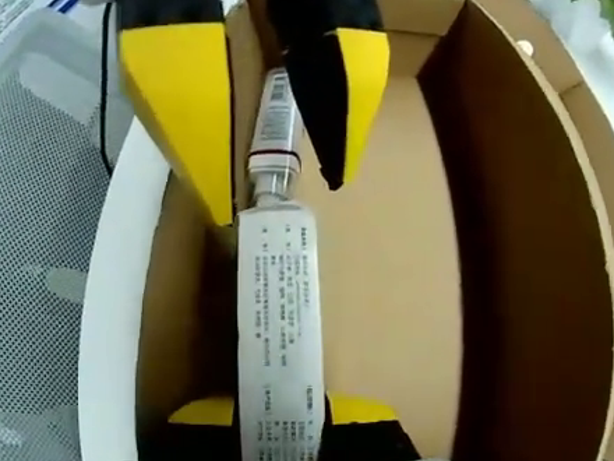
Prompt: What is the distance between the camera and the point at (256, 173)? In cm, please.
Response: 15.5cm.

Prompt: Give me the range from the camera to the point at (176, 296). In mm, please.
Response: 85mm.

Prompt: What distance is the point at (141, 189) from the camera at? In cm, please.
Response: 19.6cm.

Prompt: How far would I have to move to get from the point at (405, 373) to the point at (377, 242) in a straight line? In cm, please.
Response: 7.2cm.

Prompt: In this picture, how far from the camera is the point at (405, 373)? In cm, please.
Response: 13.2cm.

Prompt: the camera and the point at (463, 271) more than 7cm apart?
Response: Yes.

